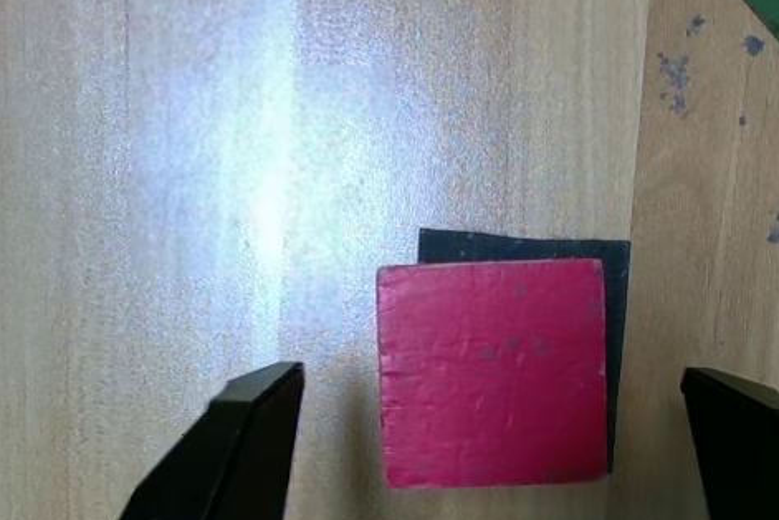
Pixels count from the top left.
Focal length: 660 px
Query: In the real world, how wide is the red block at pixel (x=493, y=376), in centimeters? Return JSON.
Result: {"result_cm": 4.0}
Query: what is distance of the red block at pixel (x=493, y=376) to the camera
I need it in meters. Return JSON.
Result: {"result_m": 0.119}
